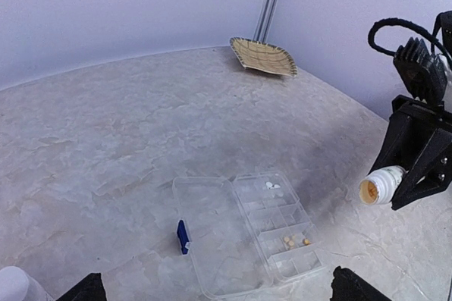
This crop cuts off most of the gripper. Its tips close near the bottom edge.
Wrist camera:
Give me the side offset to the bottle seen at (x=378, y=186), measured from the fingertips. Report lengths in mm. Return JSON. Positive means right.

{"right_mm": 123}

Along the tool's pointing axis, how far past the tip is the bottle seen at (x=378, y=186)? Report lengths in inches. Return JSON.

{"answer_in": 3.4}

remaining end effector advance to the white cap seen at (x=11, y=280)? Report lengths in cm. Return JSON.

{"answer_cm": 1.2}

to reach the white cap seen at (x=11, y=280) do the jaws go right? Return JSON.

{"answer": false}

